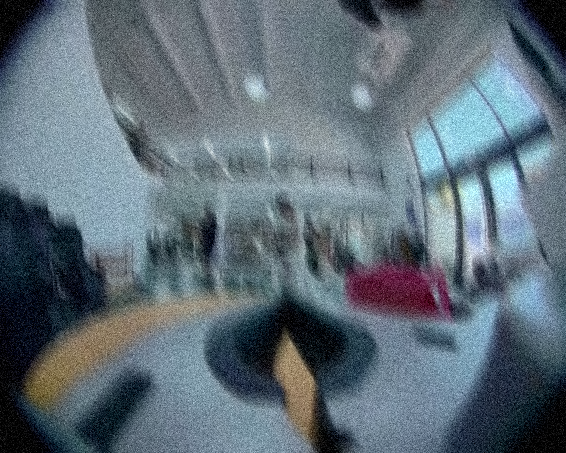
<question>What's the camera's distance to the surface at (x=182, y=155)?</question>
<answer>18.2 ft</answer>
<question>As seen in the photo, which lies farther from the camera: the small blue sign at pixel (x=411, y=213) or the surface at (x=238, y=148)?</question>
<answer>The surface at (x=238, y=148)</answer>
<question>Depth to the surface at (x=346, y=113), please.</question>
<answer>12.7 ft</answer>
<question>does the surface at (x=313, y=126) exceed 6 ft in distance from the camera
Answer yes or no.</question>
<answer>Yes</answer>
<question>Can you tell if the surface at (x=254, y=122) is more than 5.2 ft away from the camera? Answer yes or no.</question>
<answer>Yes</answer>
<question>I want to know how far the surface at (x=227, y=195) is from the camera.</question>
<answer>12.0 ft</answer>
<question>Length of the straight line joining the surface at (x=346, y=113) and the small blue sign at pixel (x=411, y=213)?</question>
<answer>12.8 ft</answer>
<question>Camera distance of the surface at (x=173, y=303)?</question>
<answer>1.6 ft</answer>
